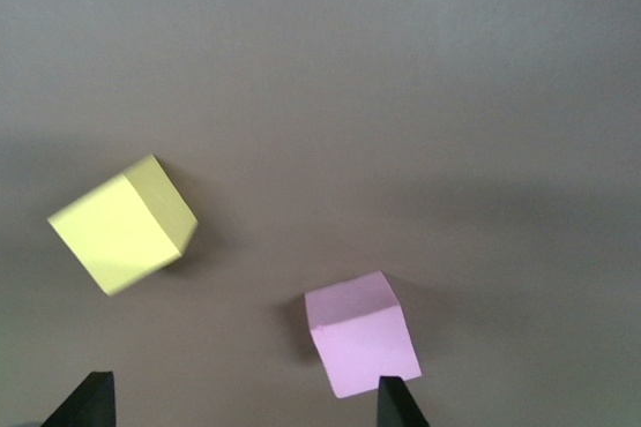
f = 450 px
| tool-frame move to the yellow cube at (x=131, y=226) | Left: 79 millimetres, up: 53 millimetres, forward: 119 millimetres |
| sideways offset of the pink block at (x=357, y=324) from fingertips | Right: 66 millimetres |
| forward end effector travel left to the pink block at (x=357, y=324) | 139 millimetres |
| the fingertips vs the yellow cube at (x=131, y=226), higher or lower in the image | Lower |
